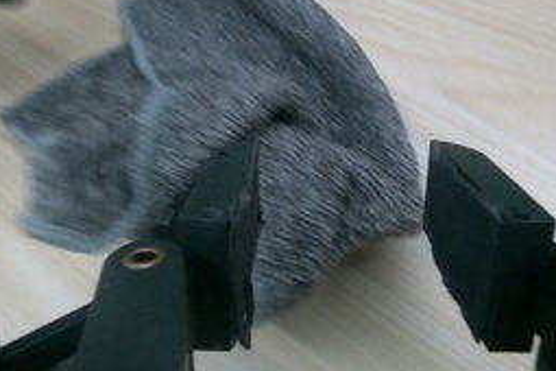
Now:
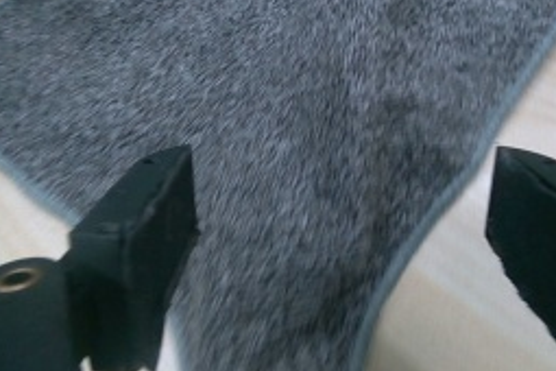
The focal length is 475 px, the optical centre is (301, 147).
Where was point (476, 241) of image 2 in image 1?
hidden
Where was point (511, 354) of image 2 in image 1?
out of view
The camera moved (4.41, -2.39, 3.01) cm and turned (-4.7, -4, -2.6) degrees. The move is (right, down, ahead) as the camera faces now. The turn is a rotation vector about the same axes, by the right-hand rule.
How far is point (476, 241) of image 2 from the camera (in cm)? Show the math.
In image 1: hidden, so can't triangulate
Depth by eye: about 16.1 cm
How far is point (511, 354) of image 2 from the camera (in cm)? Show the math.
In image 1: out of view, so can't triangulate
Depth by eye: about 14.3 cm
